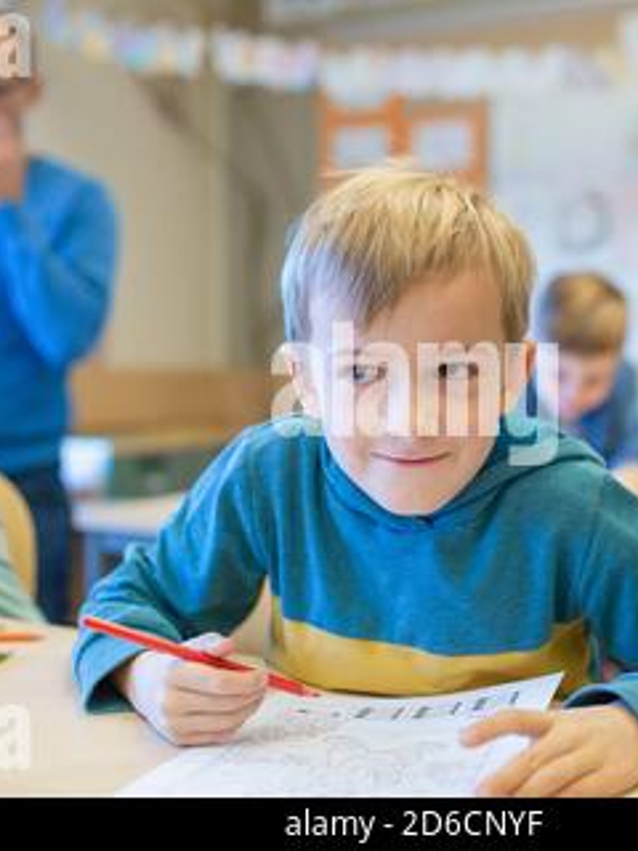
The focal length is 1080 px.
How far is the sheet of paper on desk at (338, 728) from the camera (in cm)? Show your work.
Opposite edges: (117, 795), (561, 676)
True span: about 28.2 cm
Apparent span = sqrt((561 - 117)^2 + (795 - 676)^2) = 460 px
Depth = focal length * true span / apparent span = 1080 * 28.2 / 460 = 66.2 cm
